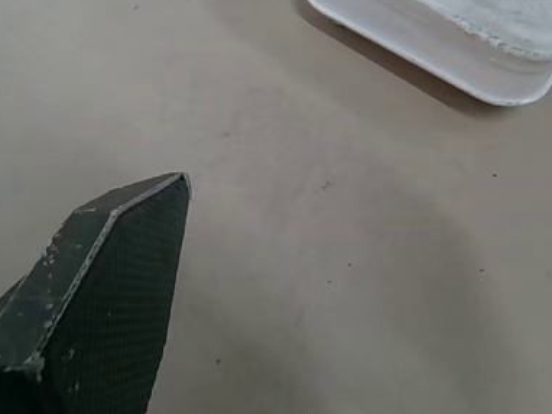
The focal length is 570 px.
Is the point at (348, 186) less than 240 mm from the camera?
yes
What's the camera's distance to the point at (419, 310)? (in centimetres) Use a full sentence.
From the viewpoint of this photo, the point at (419, 310) is 12.4 cm away.
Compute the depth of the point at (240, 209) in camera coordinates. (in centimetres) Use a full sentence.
The distance from the camera to the point at (240, 209) is 13.4 cm.
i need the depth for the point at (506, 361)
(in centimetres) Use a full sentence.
Along the camera's viewing axis, the point at (506, 361) is 11.9 cm out.
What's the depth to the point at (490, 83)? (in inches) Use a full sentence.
From where the picture was taken, the point at (490, 83) is about 5.9 in away.
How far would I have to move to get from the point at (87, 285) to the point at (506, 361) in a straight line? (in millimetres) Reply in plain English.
Straight-line distance, the point at (87, 285) to the point at (506, 361): 89 mm.
